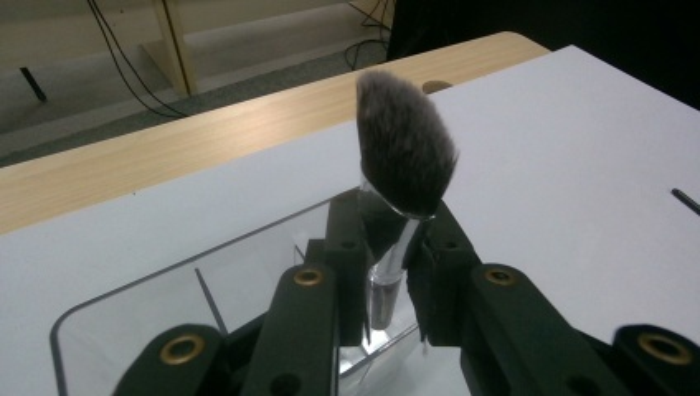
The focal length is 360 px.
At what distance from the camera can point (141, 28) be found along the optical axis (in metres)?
1.128

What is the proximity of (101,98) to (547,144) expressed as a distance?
5.117 feet

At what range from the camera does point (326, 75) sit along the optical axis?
5.313ft

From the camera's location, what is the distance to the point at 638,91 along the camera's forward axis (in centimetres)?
45.5

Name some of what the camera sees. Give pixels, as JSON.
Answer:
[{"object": "makeup brush", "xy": [405, 149]}, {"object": "clear plastic organizer box", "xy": [85, 319]}]

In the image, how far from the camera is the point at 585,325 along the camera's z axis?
0.781 ft

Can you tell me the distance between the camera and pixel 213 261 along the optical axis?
133 millimetres

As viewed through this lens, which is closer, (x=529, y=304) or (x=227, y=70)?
(x=529, y=304)

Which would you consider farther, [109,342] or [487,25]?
[487,25]

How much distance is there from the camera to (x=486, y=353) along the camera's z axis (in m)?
0.067

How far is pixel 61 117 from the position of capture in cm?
127.1

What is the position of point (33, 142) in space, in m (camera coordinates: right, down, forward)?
(-1.058, -0.186, 1.187)

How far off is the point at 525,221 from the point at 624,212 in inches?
3.92

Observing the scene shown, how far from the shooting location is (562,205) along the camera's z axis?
1.016 feet

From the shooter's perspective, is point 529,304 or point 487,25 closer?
point 529,304

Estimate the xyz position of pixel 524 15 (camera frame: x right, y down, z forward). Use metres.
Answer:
(0.537, -0.565, 1.099)

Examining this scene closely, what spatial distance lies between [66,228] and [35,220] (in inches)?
2.09

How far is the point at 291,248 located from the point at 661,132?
1.506 feet
